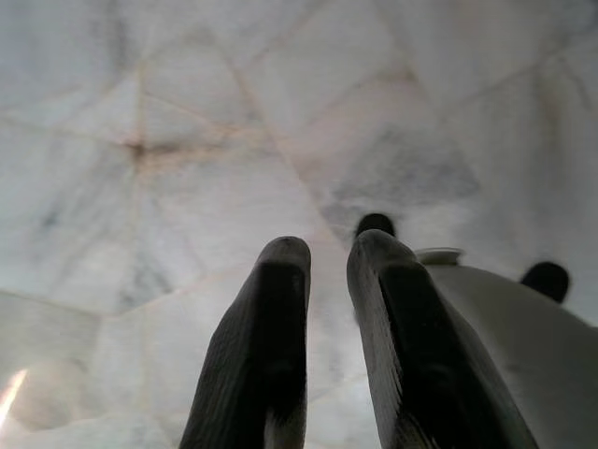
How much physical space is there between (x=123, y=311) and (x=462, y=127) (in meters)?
0.687

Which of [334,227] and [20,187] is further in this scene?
[20,187]

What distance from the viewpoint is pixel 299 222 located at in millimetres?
660

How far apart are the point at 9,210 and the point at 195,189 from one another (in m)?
0.396

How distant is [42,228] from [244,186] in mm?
413

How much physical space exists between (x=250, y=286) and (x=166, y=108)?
2.256ft

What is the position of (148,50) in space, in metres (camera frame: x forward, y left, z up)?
(0.685, 0.281, 0.313)

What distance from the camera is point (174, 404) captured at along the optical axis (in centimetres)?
70.6

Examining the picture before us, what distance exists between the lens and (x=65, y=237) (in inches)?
28.35

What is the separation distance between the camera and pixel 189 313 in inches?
27.29

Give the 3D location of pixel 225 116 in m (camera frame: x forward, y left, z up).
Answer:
(0.669, 0.136, 0.188)

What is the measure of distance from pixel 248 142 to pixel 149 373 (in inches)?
18.38

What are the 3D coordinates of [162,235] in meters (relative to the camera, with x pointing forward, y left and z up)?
(0.692, 0.257, -0.022)

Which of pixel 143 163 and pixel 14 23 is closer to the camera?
pixel 143 163

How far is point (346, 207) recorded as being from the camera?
0.650 metres

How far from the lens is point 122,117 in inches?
27.46

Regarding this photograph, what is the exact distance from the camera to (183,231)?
0.687 meters

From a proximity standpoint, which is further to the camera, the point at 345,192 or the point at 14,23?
the point at 14,23

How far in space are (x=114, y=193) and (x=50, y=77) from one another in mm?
287

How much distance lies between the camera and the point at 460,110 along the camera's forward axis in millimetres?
625

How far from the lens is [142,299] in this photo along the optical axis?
2.305ft
